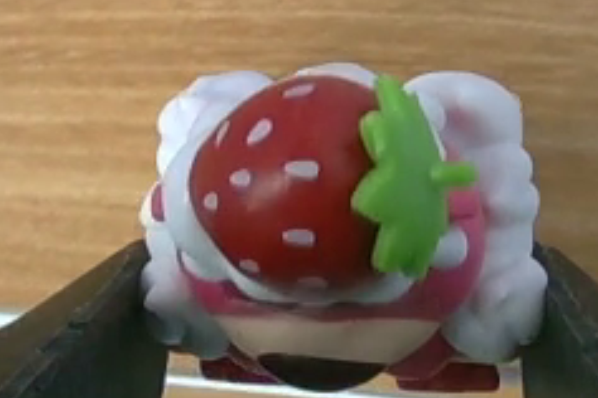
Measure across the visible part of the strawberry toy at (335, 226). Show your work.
True size ~ 5.1 cm
Endpoints: (145, 226), (533, 226)
Size in pixels = 533 - 145 = 388 px
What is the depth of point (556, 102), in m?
0.163
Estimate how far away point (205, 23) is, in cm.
17.2
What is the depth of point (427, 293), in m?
0.119
